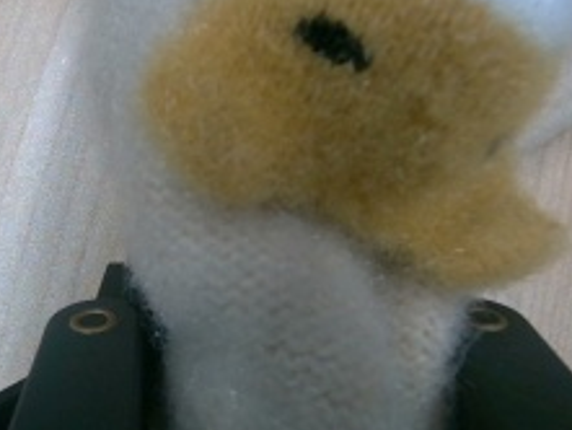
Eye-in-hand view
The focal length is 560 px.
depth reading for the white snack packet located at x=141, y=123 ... No white snack packet in view
the spot at pixel x=262, y=159 → the spot at pixel x=469, y=413 length ... 3.9cm
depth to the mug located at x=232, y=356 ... Mug not found
depth of the spot at pixel x=53, y=180 ... 11.2cm
plush toy in frame ... Yes
